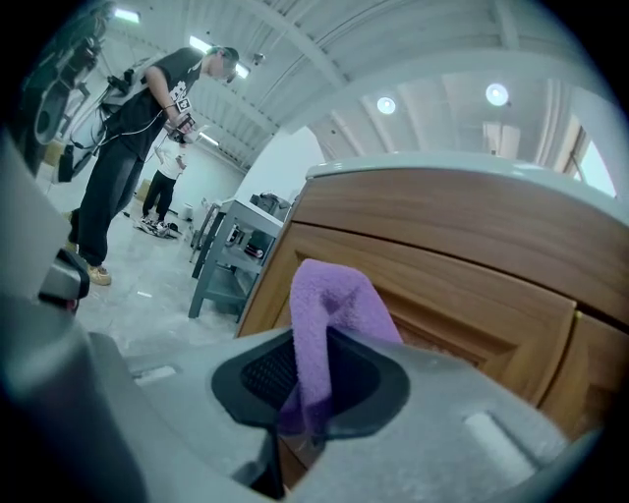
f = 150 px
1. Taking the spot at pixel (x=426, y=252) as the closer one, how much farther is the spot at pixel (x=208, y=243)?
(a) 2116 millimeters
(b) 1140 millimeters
b
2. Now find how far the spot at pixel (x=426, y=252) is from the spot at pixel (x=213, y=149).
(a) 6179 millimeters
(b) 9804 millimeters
a
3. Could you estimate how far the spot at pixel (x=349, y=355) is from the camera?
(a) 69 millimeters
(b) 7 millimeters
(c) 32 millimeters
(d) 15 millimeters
a
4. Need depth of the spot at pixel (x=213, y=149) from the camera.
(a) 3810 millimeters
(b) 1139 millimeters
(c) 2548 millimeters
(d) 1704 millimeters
a
